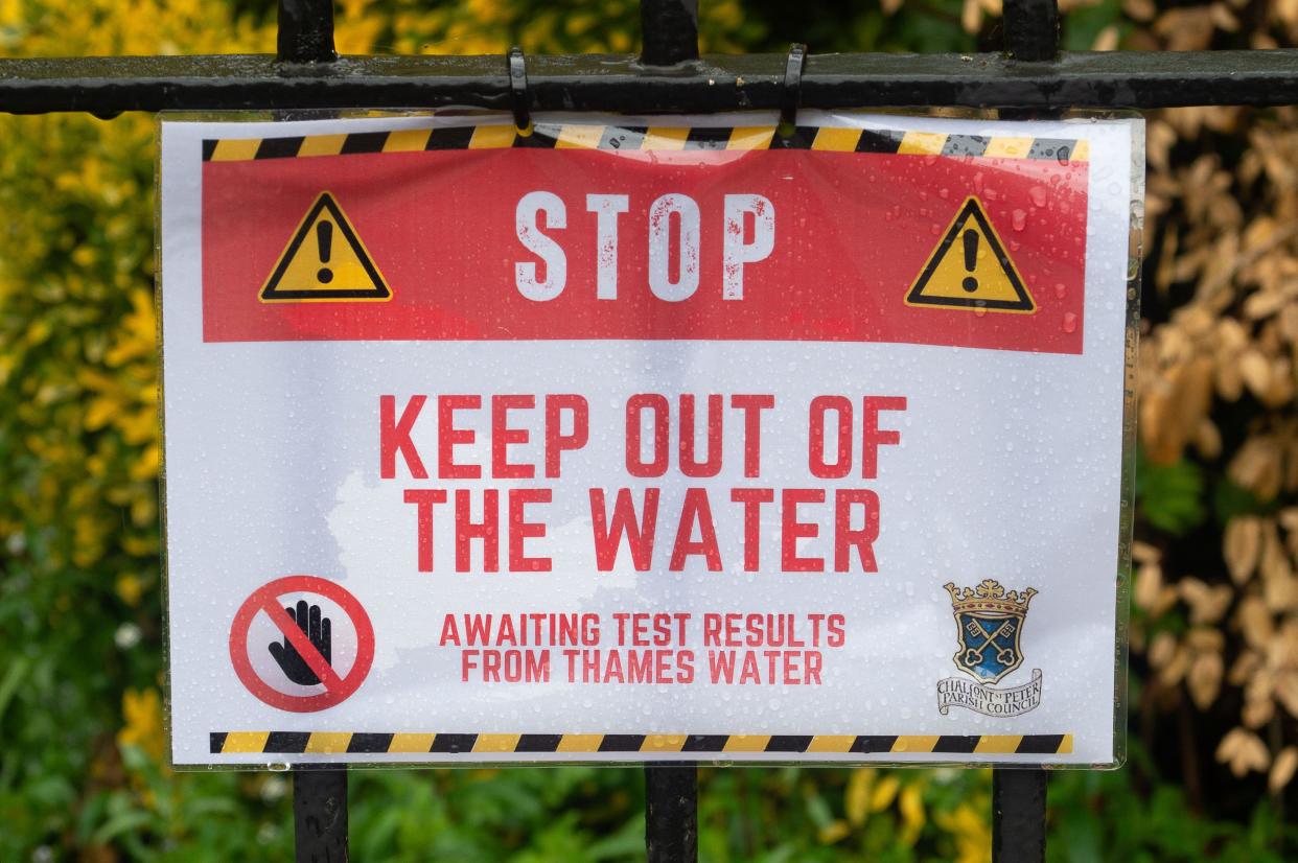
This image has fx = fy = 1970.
Q: In this picture, how far from the camera is the plastic sign cover located at [643, 440], in cm? A rough figure will do.
A: The camera is 62 cm from the plastic sign cover located at [643, 440].
Q: In this picture, how far from the camera is the black zip tie located at [792, 89], in cm? A rough figure will do.
A: The camera is 60 cm from the black zip tie located at [792, 89].
Q: In this picture, how far from the camera is the spot at pixel [923, 225], in cm? A rough figure will do.
A: The camera is 62 cm from the spot at pixel [923, 225].
